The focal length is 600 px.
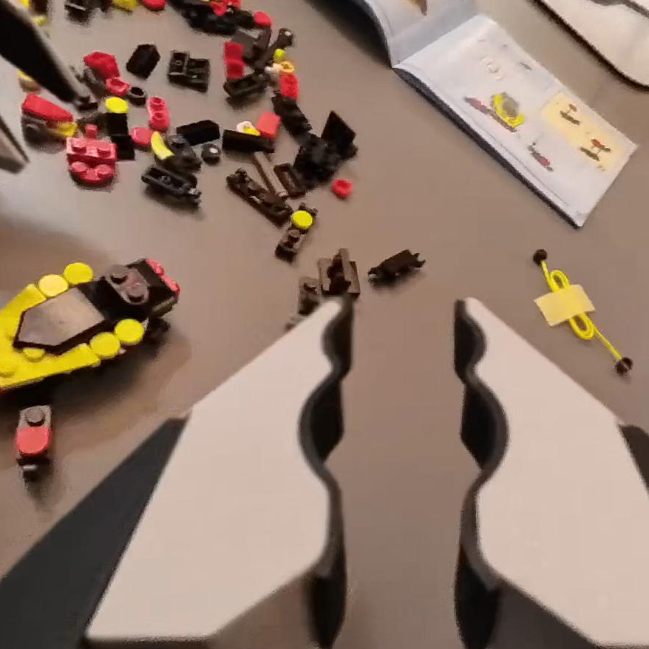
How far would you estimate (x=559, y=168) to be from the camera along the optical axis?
33.0cm

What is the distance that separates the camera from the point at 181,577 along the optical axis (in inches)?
2.81

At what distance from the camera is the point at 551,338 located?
0.880 feet

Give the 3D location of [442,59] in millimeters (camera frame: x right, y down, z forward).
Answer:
(72, -151, 343)

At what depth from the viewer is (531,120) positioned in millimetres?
344

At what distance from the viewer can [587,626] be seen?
0.059 meters

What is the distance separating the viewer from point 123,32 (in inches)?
11.16

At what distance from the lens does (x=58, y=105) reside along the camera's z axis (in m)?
0.252

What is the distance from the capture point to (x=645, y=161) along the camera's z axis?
36.7 centimetres

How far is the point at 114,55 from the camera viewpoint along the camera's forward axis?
263 mm
